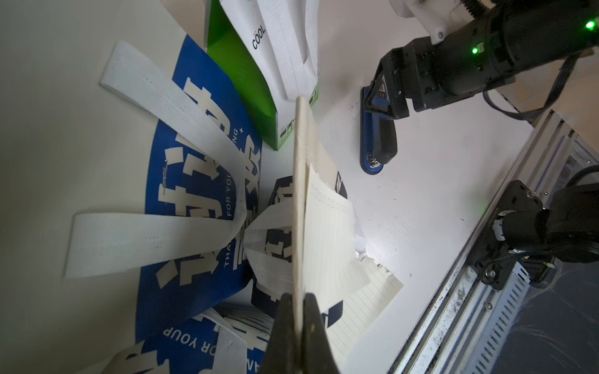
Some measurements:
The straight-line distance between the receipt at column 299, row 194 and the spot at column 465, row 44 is 23.6 centimetres.
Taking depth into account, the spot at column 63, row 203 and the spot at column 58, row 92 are 4.7 centimetres apart.
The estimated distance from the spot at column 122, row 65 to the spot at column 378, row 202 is 35.2 centimetres.
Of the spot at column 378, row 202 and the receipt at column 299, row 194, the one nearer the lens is the receipt at column 299, row 194.
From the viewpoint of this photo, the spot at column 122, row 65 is 11.3 centimetres away.
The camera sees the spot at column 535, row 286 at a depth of 37.4 centimetres.
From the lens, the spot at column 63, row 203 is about 9.3 centimetres away.
